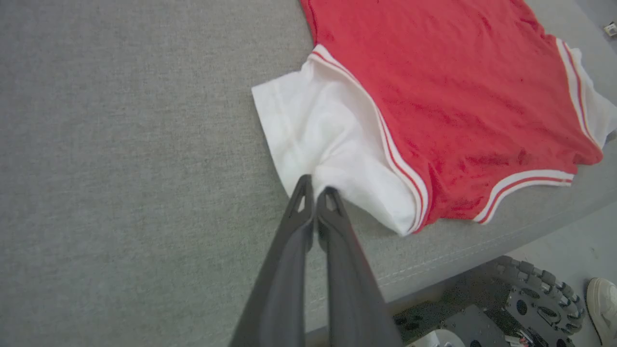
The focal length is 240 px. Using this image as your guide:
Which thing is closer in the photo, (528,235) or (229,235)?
(229,235)

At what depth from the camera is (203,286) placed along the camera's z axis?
0.434ft

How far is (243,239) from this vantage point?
143 millimetres

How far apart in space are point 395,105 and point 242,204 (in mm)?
141

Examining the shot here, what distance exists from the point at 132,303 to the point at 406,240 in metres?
0.174

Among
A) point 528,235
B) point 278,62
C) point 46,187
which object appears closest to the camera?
point 46,187

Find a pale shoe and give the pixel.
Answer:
(603, 303)

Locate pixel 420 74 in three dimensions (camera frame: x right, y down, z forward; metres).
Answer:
(0.098, -0.080, 0.205)

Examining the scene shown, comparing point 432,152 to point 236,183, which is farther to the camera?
point 432,152

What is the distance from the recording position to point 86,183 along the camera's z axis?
0.414 feet

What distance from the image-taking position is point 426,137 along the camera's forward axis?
0.621 feet

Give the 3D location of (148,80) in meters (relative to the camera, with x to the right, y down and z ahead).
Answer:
(-0.102, -0.055, 0.148)

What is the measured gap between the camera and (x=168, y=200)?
0.445 feet

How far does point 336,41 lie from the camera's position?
0.625ft

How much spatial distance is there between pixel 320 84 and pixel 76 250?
17.8 centimetres

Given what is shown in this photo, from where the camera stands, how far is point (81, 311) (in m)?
0.114

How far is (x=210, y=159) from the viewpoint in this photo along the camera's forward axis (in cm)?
14.7

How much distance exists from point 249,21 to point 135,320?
208 millimetres
